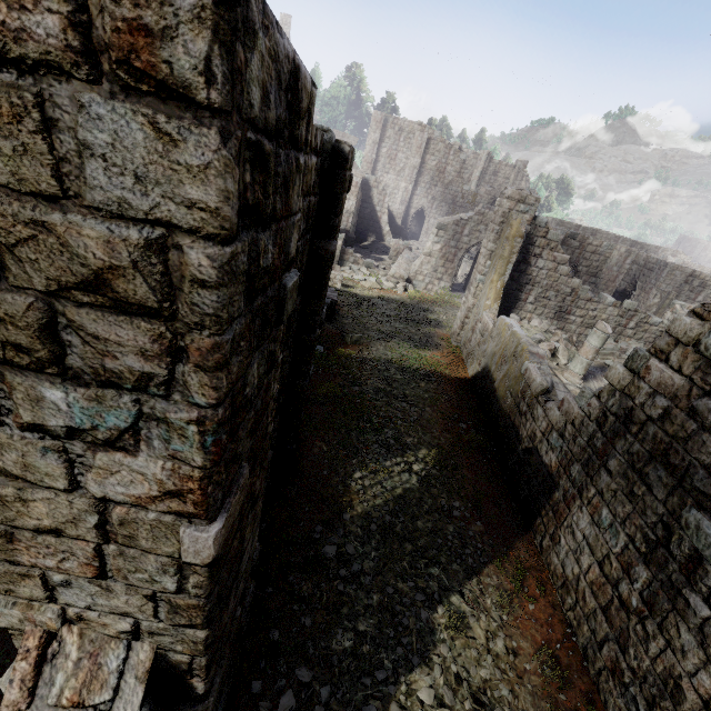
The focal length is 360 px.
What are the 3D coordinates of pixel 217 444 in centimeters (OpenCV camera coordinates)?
(-59, 38, 153)

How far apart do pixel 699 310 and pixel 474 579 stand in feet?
19.6

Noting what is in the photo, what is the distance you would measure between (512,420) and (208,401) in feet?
33.9

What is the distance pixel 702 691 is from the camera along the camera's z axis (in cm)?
420

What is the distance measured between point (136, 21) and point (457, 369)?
599 inches

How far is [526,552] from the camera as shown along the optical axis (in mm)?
7559

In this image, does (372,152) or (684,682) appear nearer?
(684,682)

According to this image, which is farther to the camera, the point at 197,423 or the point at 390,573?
the point at 390,573

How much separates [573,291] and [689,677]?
50.1ft

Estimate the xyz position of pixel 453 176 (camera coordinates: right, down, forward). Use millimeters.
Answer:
(11166, -20377, 40375)

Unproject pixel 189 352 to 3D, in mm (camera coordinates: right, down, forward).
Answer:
(-605, -10, 1294)

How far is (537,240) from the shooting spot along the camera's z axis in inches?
617

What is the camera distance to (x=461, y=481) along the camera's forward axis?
9109 mm

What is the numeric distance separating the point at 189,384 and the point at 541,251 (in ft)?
58.0

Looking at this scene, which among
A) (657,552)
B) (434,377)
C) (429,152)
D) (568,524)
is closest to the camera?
(657,552)

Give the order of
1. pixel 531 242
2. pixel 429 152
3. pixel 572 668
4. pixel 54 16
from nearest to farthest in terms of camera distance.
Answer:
pixel 54 16, pixel 572 668, pixel 531 242, pixel 429 152

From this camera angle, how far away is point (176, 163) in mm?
1021

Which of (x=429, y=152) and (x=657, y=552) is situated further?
(x=429, y=152)

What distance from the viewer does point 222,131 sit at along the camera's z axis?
3.26 ft

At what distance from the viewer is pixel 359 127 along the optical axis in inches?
3076

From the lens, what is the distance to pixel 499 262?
1522 centimetres

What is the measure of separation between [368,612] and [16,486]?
18.9ft

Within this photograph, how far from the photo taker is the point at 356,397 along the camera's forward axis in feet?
37.5
